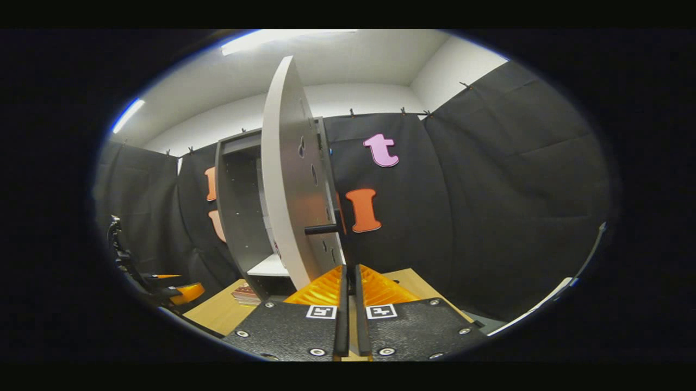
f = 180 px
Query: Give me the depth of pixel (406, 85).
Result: 6.1ft
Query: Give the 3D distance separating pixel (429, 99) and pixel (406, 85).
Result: 1.8ft
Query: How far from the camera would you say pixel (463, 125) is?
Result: 2.8ft
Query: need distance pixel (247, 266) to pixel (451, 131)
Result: 4.9ft
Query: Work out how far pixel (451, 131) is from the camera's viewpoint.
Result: 3.2ft
